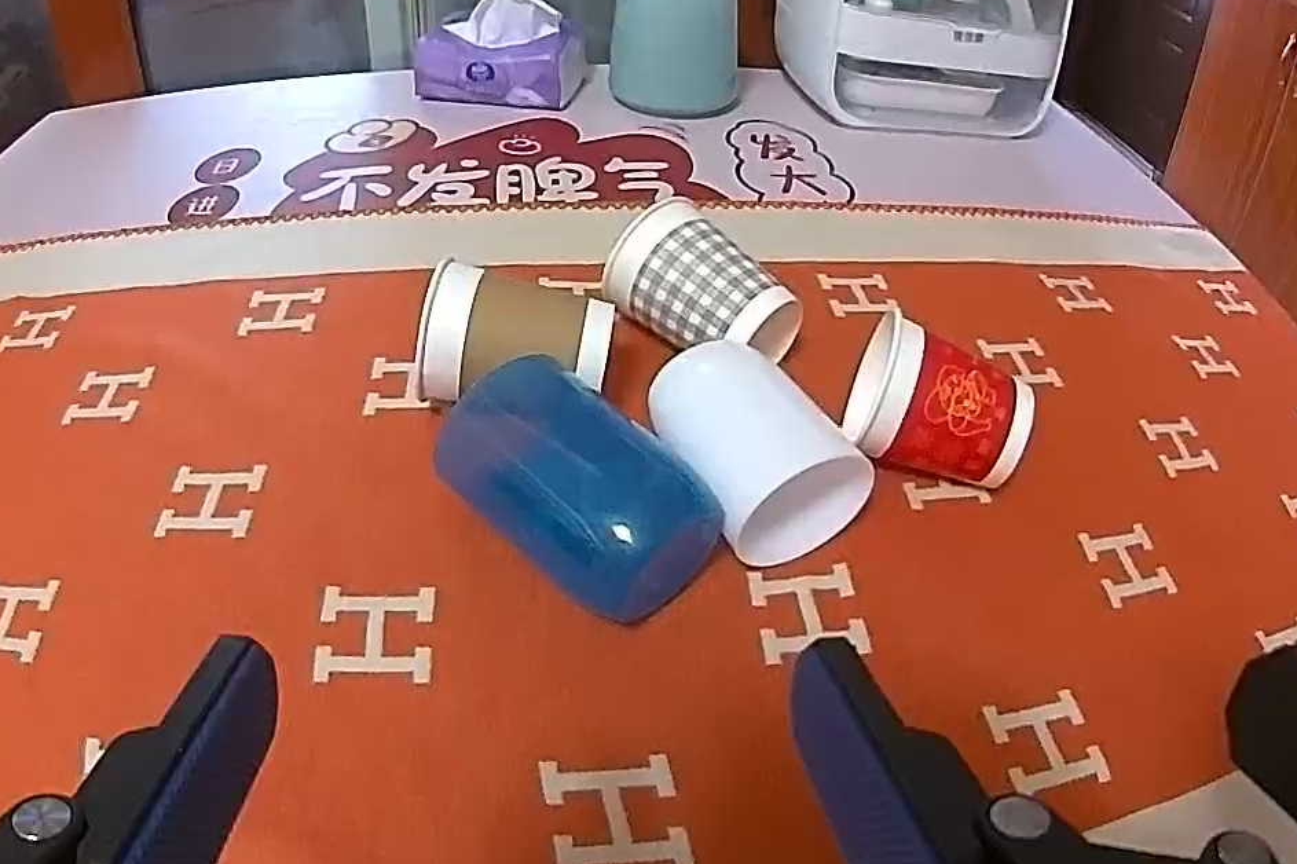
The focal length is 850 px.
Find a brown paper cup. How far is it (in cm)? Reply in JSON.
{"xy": [515, 341], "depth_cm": 37.1}
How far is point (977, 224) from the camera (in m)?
0.563
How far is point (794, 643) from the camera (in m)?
0.316
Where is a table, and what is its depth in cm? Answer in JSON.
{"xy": [233, 142], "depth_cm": 67.4}
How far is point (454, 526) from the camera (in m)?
0.362
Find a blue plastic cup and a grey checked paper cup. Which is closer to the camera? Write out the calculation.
Blue plastic cup: pixel (576, 500), depth ~ 31.1 cm
Grey checked paper cup: pixel (700, 279), depth ~ 40.4 cm
Compare the depths: 31.1 < 40.4
Closer: blue plastic cup
